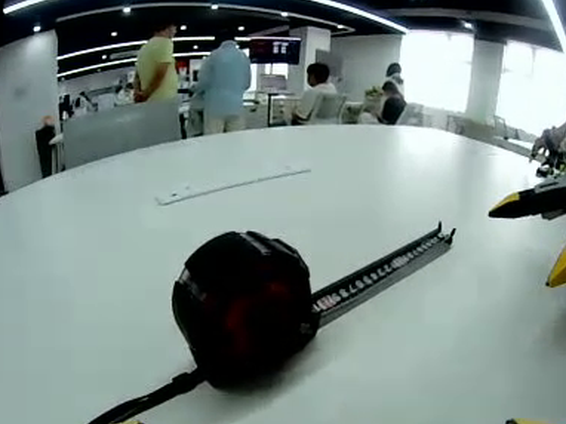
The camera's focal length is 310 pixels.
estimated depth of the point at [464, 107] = 438.5 centimeters.
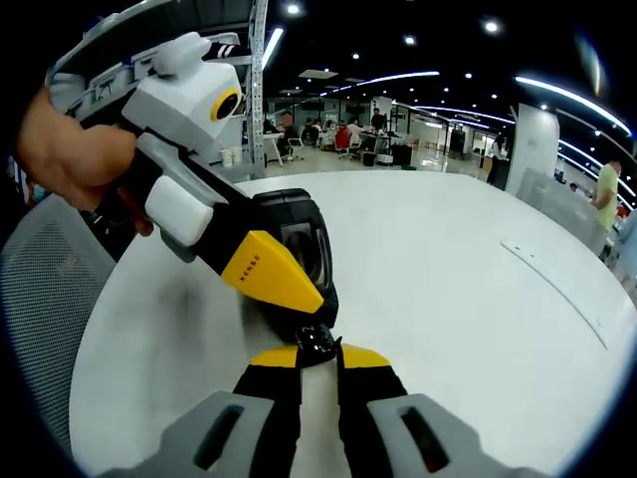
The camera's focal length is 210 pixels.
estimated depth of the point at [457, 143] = 467.8 centimeters.
